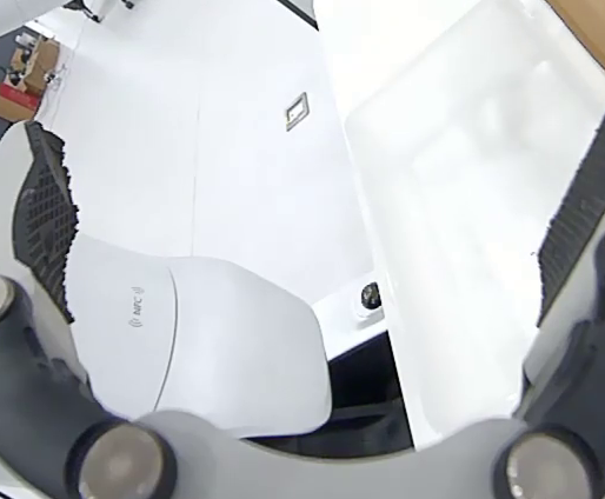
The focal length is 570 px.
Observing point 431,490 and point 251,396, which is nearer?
point 431,490

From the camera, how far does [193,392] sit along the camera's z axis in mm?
544

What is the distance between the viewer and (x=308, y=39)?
93.11 inches

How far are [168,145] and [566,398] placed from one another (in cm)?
325.5

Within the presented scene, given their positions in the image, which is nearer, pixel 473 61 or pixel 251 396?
pixel 473 61

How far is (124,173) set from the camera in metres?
3.50

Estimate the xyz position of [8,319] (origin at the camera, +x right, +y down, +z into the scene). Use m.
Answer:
(-0.040, 0.009, 0.083)

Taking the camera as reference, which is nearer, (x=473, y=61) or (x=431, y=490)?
(x=431, y=490)

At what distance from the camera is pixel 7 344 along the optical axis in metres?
0.08

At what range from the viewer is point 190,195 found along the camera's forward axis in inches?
108.94

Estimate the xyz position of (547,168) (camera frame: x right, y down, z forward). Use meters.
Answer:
(0.202, -0.064, 0.470)

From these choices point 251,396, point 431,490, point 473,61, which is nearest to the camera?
point 431,490

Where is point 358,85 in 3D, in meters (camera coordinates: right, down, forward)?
(0.061, -0.216, 0.738)

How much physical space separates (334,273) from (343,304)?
706mm

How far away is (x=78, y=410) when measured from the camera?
7.3cm

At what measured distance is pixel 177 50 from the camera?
3.61 meters

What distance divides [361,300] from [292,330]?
0.41 metres

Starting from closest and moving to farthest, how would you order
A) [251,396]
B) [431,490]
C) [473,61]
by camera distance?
1. [431,490]
2. [473,61]
3. [251,396]

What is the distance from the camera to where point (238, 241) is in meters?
2.30

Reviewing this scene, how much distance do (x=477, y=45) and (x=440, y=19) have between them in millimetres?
170

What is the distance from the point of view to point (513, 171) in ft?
1.63

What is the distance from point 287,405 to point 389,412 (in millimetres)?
449

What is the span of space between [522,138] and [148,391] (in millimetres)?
387
